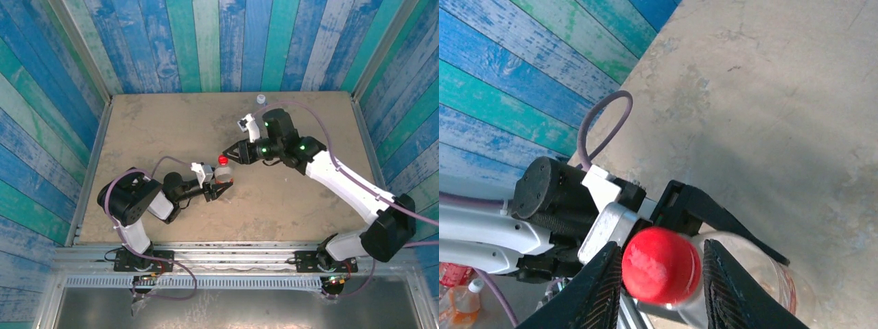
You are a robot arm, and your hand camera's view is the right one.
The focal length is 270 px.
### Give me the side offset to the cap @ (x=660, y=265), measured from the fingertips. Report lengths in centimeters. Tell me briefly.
Probably 0.1 centimeters left.

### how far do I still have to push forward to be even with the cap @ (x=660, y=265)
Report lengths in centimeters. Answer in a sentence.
The cap @ (x=660, y=265) is 0.6 centimeters ahead.

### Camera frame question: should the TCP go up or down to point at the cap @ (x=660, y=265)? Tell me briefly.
Down, in its own frame.

